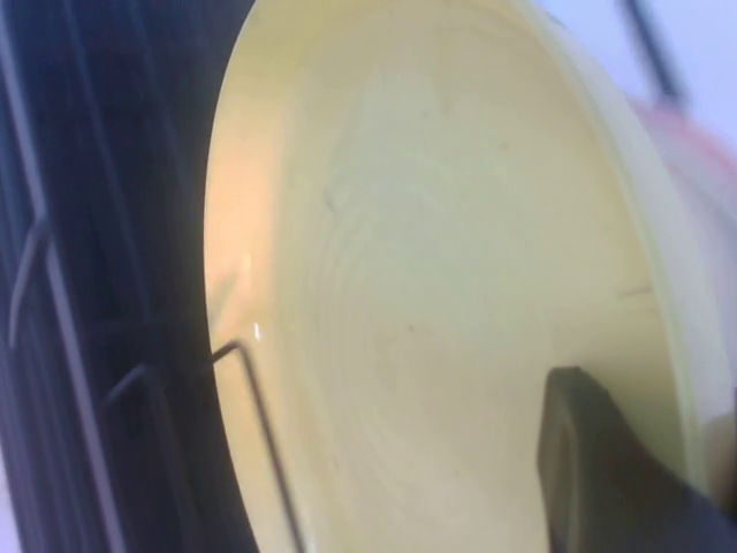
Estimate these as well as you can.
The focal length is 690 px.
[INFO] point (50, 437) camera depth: 10.2 inches
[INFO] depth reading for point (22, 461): 10.0 inches
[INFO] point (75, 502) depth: 10.1 inches
